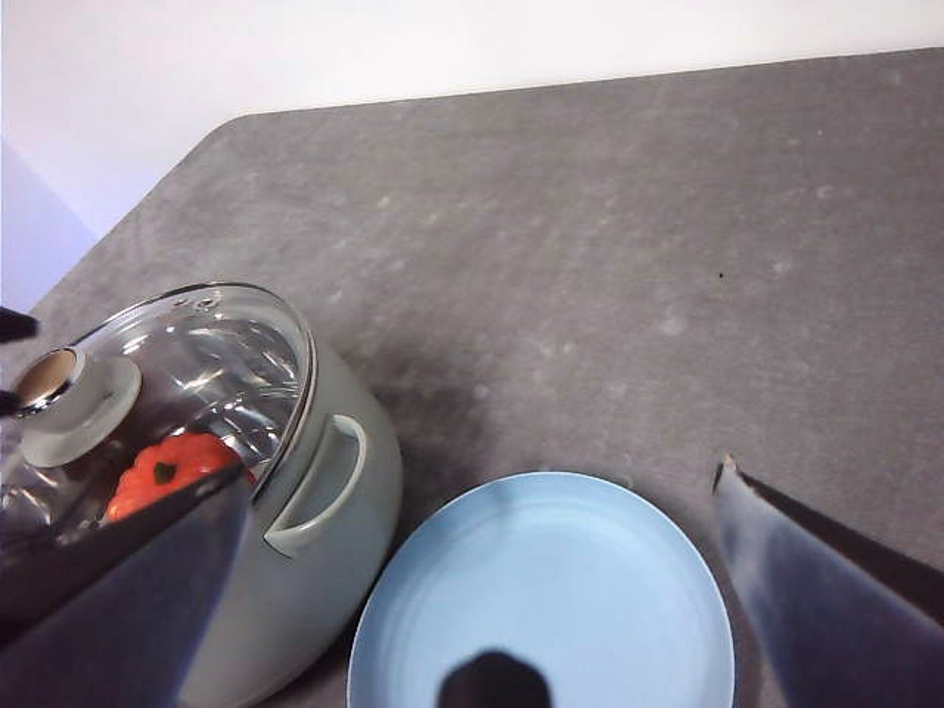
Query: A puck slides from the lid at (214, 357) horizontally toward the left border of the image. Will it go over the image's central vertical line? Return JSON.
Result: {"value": "no"}
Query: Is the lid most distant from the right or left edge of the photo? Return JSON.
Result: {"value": "right"}
